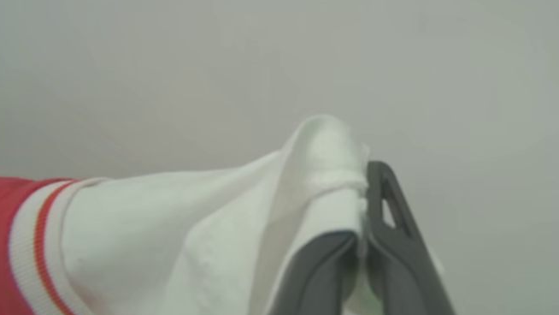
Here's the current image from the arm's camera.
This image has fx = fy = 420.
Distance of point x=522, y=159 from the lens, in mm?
Approx. 362 millimetres

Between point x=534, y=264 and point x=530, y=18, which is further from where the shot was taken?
Point x=534, y=264

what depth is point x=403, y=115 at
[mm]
Approx. 374 millimetres

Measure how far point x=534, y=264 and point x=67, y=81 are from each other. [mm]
Approx. 502 millimetres

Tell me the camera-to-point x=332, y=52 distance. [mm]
Approx. 371 millimetres

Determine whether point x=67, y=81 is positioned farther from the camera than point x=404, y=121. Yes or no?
Yes

